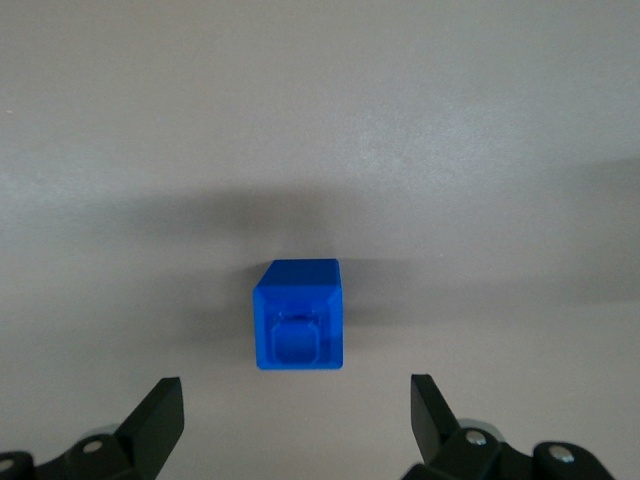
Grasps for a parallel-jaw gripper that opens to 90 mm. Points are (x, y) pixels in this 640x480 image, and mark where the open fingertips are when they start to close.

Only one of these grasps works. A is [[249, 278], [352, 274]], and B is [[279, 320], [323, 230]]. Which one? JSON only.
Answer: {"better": "A", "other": "finger_hits_object"}

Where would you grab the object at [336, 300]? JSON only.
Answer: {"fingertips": [[243, 311], [360, 311]]}

